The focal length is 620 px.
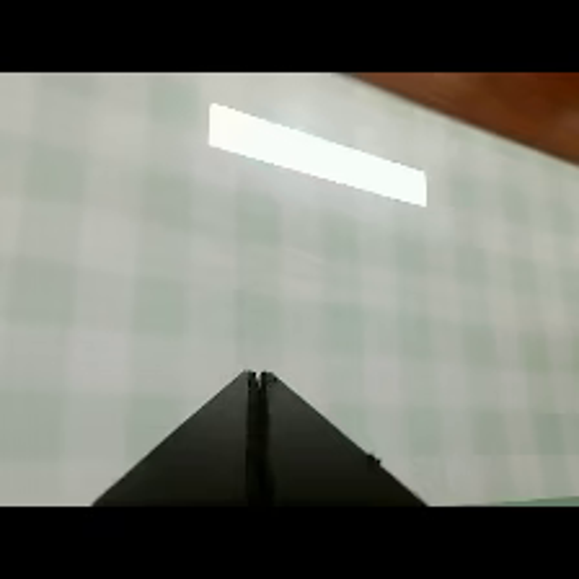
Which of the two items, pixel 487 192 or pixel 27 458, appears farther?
pixel 487 192

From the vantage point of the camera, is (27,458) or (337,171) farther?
(337,171)

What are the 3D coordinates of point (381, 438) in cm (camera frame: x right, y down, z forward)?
(8.6, 10.7, 47.8)

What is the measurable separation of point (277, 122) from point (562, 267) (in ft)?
1.119

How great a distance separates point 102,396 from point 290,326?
0.147 m

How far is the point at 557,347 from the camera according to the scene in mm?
604

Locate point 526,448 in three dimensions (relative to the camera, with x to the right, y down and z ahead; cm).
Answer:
(22.9, 13.3, 55.4)

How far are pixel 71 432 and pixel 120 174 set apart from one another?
0.554ft

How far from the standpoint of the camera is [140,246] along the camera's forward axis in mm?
412

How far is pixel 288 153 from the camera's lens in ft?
1.582

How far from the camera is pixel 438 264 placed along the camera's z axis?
0.544 metres

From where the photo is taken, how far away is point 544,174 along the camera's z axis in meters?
0.641

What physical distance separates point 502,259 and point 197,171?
31.2 centimetres

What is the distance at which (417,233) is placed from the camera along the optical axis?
538 mm

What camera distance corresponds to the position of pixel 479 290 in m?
0.564

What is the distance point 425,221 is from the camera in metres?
0.545

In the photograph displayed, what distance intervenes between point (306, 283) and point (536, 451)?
10.77 inches

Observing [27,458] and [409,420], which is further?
[409,420]

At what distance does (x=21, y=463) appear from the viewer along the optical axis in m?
0.351

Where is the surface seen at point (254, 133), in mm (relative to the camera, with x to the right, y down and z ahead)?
(-11, -126, 470)

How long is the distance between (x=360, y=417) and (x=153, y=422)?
0.537 ft
